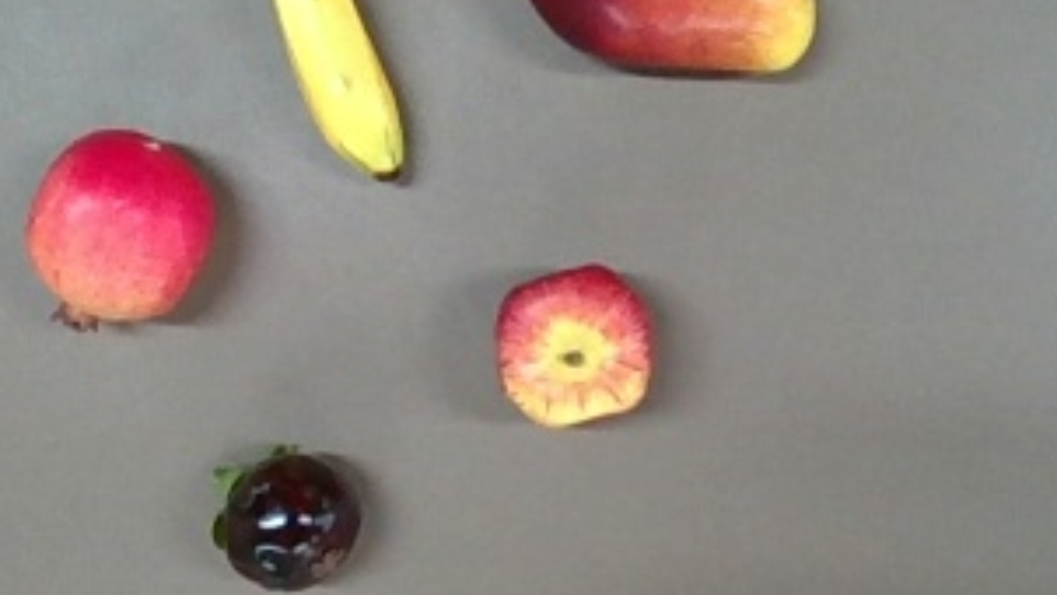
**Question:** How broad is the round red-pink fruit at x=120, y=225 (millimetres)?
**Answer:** ~74 millimetres

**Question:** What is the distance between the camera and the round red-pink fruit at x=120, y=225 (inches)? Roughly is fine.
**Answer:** ~21 inches

